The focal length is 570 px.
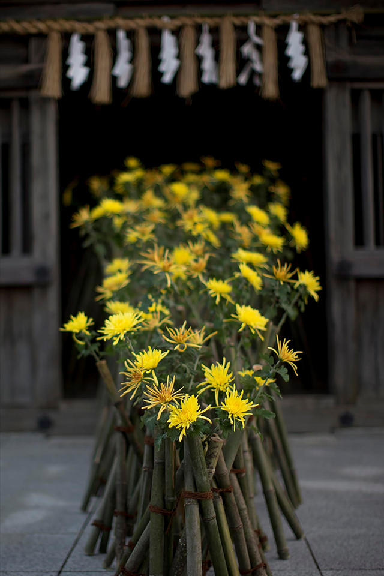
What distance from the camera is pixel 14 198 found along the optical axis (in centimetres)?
392

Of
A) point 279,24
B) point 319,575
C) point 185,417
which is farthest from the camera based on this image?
point 279,24

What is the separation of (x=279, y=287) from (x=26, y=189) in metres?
2.65

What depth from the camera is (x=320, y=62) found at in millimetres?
3672

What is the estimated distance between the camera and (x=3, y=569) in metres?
2.03

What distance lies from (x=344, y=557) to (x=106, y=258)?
8.43ft

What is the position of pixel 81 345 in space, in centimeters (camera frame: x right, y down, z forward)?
(-37, 19, 189)

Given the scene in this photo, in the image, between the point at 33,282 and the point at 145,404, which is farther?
the point at 33,282

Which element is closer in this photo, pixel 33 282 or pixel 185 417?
pixel 185 417

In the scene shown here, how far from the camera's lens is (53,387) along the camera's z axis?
12.5 ft

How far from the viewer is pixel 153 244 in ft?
8.57

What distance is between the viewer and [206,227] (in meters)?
2.50

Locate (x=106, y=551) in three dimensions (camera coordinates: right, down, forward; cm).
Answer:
(-33, 101, 219)

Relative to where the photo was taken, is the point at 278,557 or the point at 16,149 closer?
the point at 278,557

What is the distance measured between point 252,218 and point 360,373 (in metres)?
1.70

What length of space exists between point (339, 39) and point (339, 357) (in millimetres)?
2097

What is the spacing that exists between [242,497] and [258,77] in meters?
2.90

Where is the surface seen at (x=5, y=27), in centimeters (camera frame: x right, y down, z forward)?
(-122, -170, 371)

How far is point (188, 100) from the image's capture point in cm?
374

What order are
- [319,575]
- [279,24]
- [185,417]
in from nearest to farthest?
[185,417] → [319,575] → [279,24]

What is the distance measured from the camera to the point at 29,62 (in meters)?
3.79

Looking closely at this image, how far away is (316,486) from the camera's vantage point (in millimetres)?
2832

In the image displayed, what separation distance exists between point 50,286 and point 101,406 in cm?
115
